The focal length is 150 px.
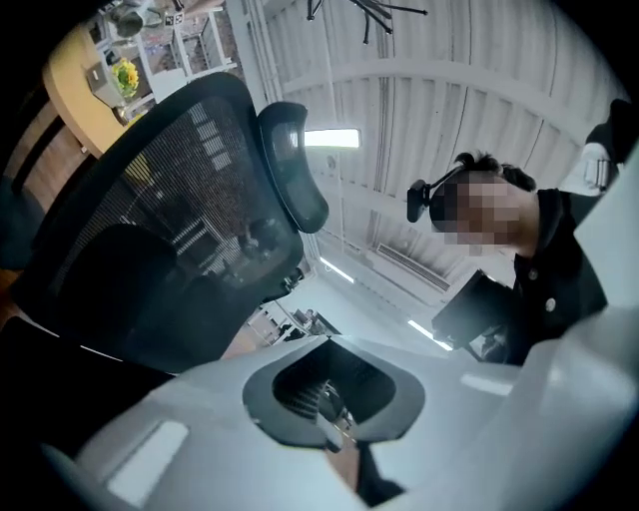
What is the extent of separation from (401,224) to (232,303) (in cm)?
222.0

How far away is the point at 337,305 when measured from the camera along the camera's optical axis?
12.532ft

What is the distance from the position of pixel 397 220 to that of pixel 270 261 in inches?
80.16

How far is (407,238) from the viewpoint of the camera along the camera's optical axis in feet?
6.742

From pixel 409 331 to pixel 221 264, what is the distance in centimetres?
430.1

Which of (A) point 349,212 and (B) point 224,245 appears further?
(A) point 349,212

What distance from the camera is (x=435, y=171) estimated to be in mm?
1238

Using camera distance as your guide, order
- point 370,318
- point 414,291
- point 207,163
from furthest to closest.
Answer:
point 370,318
point 414,291
point 207,163

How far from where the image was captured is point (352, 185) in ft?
6.961

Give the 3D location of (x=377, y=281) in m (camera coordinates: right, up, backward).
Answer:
(1.206, -0.511, -3.083)

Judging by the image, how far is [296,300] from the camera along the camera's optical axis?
3.747 meters

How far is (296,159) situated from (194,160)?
8.26 inches

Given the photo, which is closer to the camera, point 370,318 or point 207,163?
point 207,163

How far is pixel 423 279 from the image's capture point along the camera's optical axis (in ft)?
6.716

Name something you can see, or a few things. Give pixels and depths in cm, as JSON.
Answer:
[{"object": "headrest", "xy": [295, 180], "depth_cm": 33.2}]

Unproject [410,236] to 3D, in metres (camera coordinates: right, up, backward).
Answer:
(1.296, 0.319, -1.991)

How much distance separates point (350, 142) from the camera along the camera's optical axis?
4.060 ft

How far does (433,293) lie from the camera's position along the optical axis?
2.039 m
